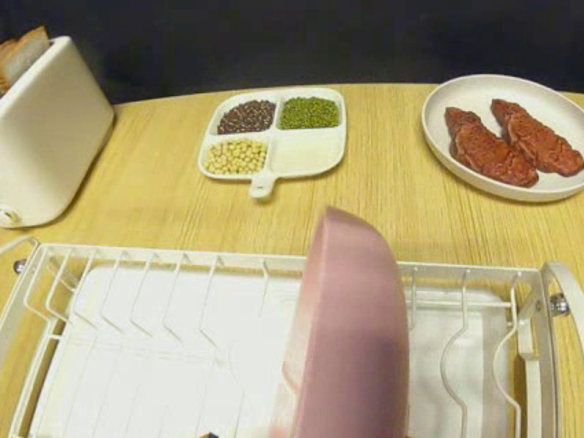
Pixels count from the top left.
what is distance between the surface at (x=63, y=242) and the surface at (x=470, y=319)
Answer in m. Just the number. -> 0.385
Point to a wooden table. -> (x=176, y=187)
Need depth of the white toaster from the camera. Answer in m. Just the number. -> 0.368
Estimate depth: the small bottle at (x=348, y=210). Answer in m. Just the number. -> not in frame
